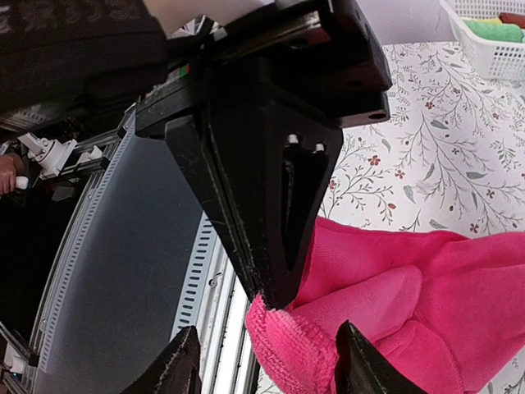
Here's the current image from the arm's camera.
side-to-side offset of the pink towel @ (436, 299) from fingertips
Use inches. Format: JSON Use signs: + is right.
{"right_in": 7.6}

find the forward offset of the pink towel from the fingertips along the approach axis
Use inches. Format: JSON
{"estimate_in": 4.7}

